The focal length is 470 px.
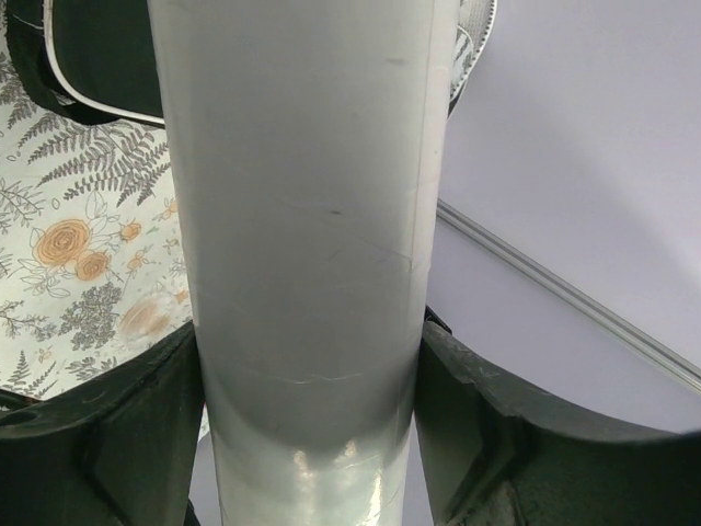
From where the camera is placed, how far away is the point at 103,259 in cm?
35.8

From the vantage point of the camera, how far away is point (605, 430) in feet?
0.206

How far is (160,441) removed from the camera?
3.58 inches

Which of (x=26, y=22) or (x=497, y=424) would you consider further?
(x=26, y=22)

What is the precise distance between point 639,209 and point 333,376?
791 mm

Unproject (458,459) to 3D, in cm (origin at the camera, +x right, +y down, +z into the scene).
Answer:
(2.2, 4.1, 9.8)

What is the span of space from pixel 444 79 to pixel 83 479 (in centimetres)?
8.6

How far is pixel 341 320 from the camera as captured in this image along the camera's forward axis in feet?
0.311

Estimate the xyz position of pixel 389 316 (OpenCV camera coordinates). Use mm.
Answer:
(8, 11, 100)

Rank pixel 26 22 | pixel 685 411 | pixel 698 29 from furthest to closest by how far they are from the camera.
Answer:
pixel 685 411, pixel 698 29, pixel 26 22

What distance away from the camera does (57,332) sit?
36.4cm

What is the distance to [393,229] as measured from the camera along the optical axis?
3.60 inches

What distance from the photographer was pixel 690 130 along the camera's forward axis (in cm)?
61.0

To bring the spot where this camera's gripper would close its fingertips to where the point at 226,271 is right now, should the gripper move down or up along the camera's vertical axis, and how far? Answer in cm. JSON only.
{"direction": "up", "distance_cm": 1.9}

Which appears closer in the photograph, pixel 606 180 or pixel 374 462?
pixel 374 462

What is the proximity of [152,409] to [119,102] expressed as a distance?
0.746ft

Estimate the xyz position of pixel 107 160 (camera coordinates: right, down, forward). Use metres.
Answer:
(-0.163, -0.069, 0.305)

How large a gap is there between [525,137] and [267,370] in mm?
793

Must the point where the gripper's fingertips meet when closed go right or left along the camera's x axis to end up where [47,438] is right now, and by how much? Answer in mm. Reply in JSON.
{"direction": "left", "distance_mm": 25}

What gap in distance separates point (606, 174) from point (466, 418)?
762 millimetres

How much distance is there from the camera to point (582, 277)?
94.5 centimetres

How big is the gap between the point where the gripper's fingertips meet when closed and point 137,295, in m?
0.332

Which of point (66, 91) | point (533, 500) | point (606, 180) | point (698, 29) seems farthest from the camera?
point (606, 180)

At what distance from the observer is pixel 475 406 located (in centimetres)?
8.7

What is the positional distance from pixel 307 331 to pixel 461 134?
861mm

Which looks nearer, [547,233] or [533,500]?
[533,500]

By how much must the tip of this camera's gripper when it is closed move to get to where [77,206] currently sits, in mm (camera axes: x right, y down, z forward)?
(-174, -59, 159)
